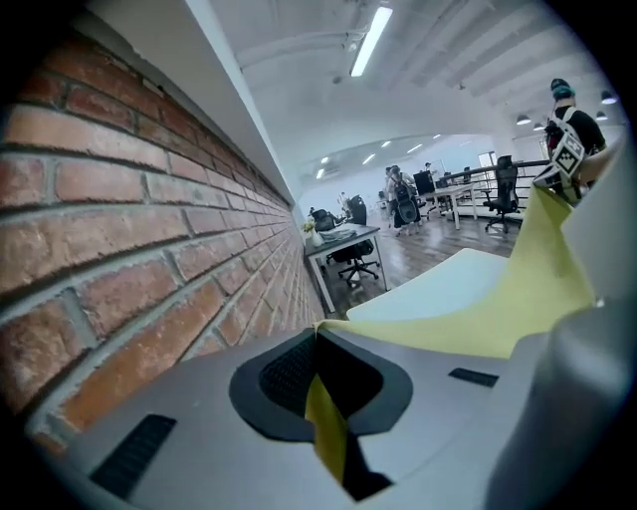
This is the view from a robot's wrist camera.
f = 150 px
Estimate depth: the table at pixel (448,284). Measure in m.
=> approximately 0.384 metres
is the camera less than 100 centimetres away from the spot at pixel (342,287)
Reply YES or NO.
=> NO
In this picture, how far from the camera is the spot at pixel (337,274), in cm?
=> approximately 255.6 centimetres
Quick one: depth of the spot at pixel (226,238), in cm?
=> approximately 29.2 centimetres
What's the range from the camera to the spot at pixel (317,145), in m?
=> approximately 2.480 metres
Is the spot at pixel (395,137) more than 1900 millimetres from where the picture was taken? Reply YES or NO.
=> YES
